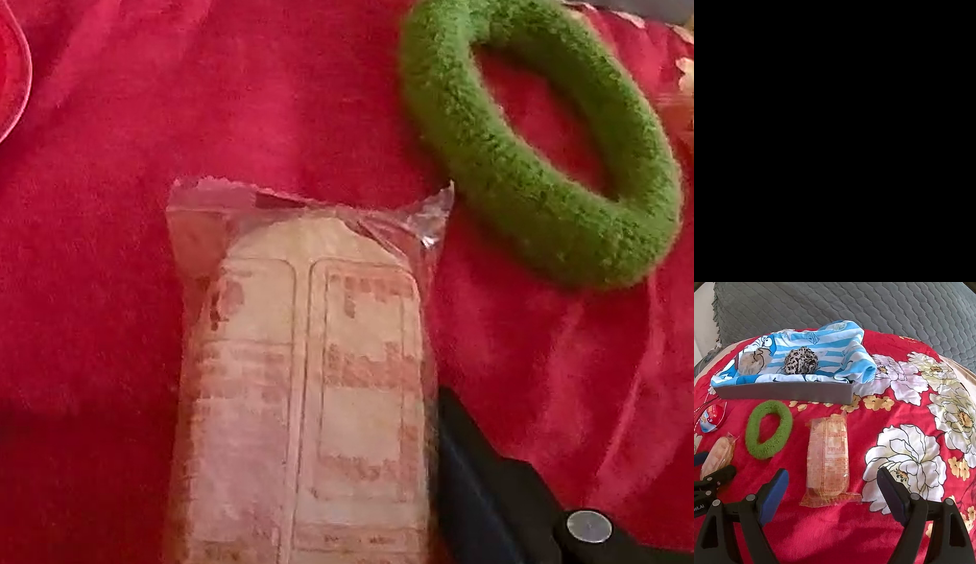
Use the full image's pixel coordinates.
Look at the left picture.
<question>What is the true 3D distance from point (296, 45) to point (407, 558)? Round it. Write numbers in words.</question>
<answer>twelve centimetres</answer>
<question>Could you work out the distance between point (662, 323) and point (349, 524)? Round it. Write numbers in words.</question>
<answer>ten centimetres</answer>
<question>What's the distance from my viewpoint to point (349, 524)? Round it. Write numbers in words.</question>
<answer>nine centimetres</answer>
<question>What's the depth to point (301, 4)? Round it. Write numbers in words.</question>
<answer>sixteen centimetres</answer>
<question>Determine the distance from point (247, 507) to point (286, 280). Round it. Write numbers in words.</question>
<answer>four centimetres</answer>
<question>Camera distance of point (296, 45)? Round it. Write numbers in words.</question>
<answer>fifteen centimetres</answer>
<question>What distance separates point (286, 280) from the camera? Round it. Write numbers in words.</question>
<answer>ten centimetres</answer>
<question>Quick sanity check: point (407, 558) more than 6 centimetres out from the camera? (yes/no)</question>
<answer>yes</answer>
